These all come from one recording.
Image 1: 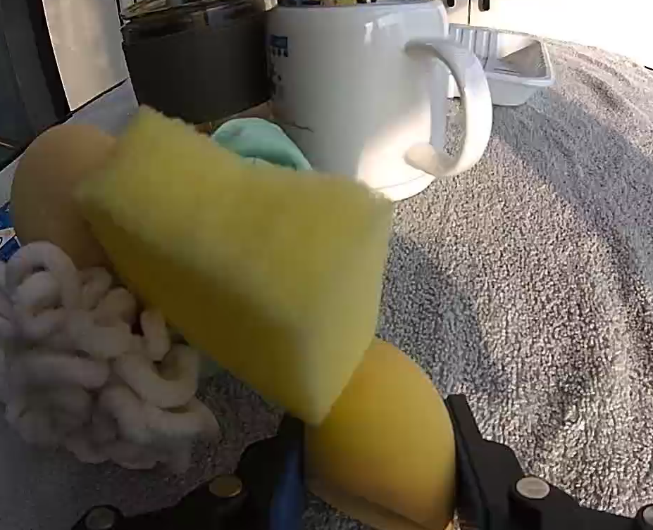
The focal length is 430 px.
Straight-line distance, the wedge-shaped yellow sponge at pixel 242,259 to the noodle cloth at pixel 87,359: 5 cm.
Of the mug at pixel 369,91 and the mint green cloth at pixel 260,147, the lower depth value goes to the mint green cloth.
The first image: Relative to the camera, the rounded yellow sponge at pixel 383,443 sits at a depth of 8 cm.
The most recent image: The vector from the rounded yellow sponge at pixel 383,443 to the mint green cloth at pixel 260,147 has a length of 10 cm.
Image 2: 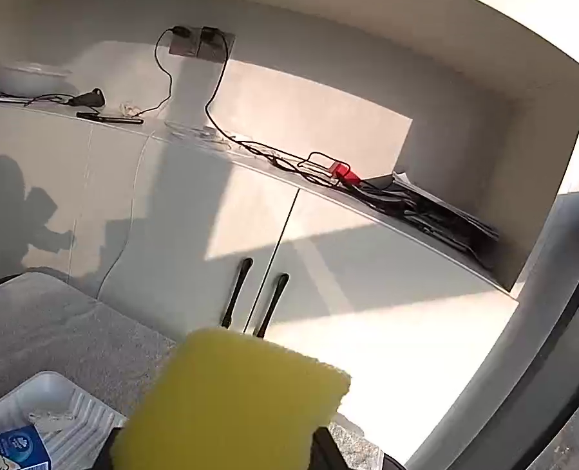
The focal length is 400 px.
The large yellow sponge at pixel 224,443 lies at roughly 9 cm from the camera.
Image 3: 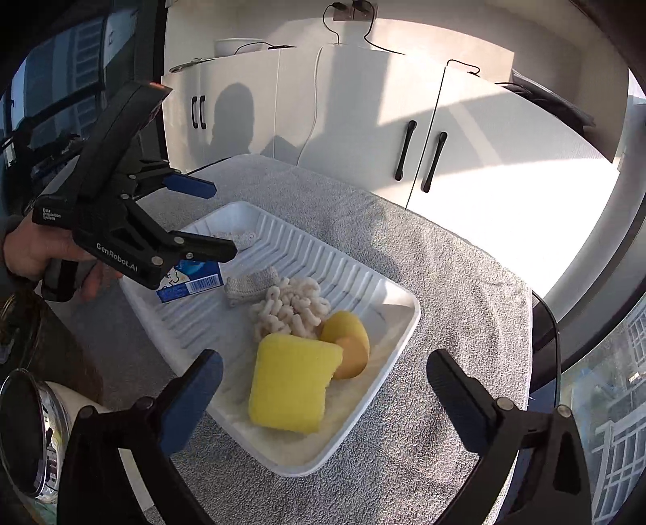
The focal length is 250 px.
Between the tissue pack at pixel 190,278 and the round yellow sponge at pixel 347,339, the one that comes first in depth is the round yellow sponge.
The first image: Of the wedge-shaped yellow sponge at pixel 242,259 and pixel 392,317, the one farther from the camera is pixel 392,317.
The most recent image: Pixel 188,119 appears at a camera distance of 71 cm.
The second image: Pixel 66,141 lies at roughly 66 cm from the camera.
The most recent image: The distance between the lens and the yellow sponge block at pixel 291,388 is 15 cm.
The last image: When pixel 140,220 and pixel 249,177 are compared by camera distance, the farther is pixel 249,177.
